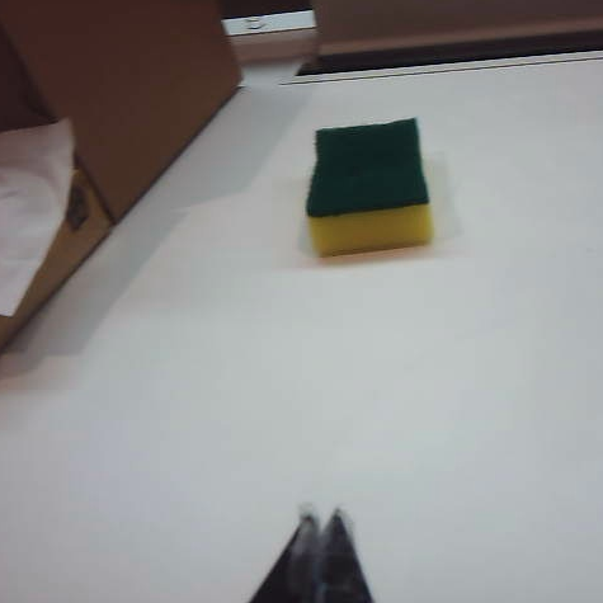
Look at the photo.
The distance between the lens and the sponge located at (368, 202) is 31.8 cm.
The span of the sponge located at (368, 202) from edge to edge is 6.7 cm.
